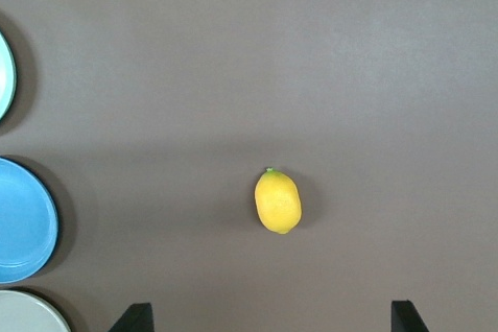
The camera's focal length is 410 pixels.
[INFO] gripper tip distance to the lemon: 37.1 centimeters
